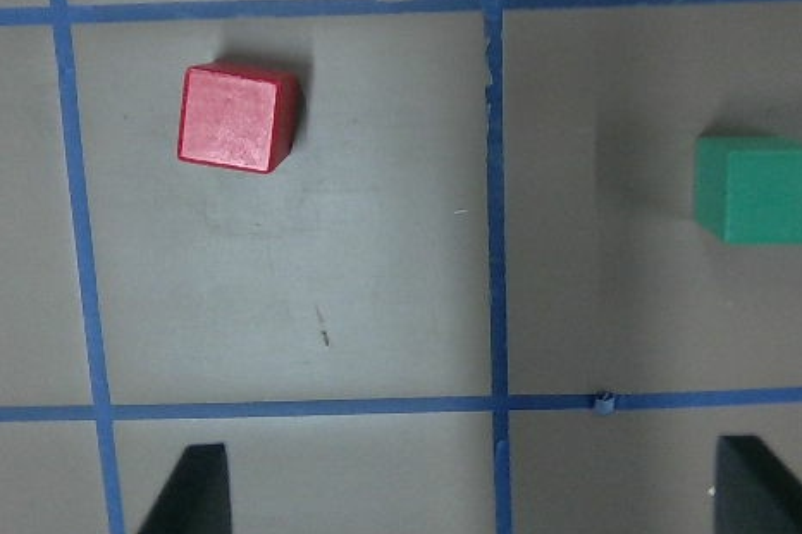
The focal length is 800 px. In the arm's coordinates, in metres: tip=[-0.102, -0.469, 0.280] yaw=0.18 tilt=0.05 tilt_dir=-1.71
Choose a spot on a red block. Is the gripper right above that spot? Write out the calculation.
Red block: pixel (240, 107)
Going straight down, the gripper lands at: (437, 187)
Offset right in the picture ≈ -0.098 m
Offset up in the picture ≈ 0.052 m
Picture right, in the arm's axes = (cos(yaw), sin(yaw)) = (cos(0.18), sin(0.18)) = (0.984, 0.179)
Picture up, in the arm's axes = (-sin(yaw), cos(yaw)) = (-0.179, 0.984)
Move = offset right × picture right + offset up × picture up = -0.098 × (0.984, 0.179) + 0.052 × (-0.179, 0.984) = (-0.106, 0.034) m
New position = tip + move = (-0.102, -0.469) + (-0.106, 0.034) = (-0.208, -0.435) m
Distance to move = √((-0.106)² + 0.034²) = 0.111 m
Lined up (within 0.02 m)? 0.111 ≥ 0.02, so no
